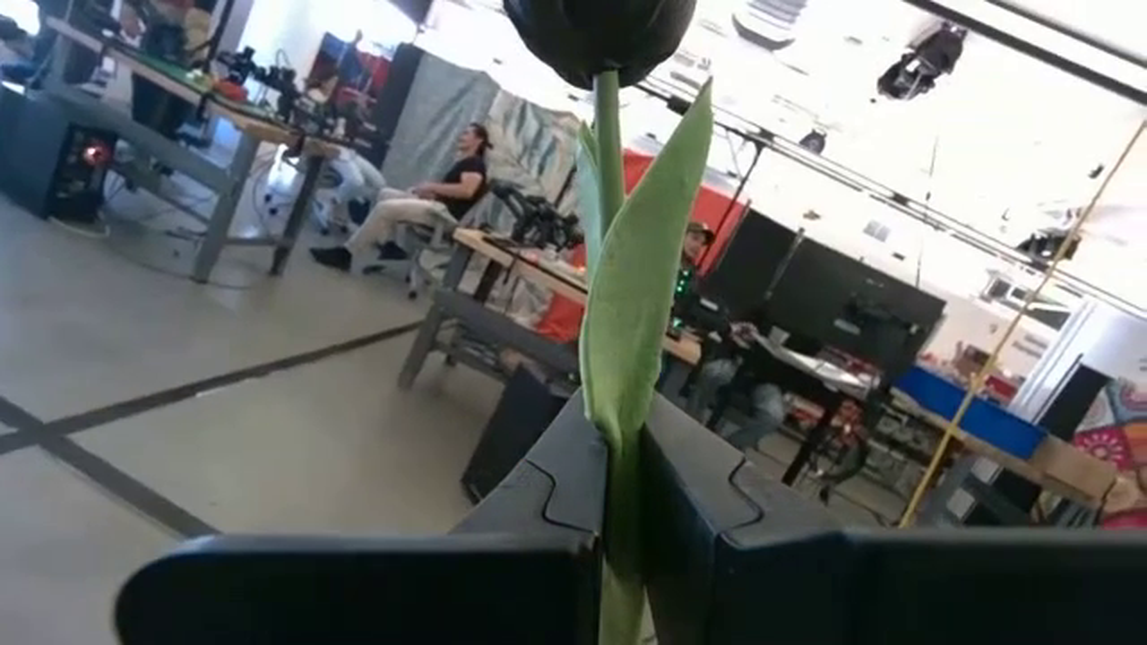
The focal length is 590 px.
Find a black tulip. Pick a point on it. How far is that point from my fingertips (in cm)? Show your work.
Where the fingertips would meet: at (626, 415), depth ≈ 10.9 cm
Black tulip: at (592, 36), depth ≈ 10.1 cm
Ahead = object depth − fingertip depth = 10.1 − 10.9 = -0.8 cm
Right of the fingertips ≈ -0.7 cm
Down from the fingertips ≈ -6.7 cm
Straight-line distance = √(ahead² + right² + down²) = √((-0.8)² + (-0.7)² + (-6.7)²) = 6.8 cm
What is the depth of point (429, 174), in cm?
472.3
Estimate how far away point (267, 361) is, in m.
2.452
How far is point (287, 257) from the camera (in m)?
3.397
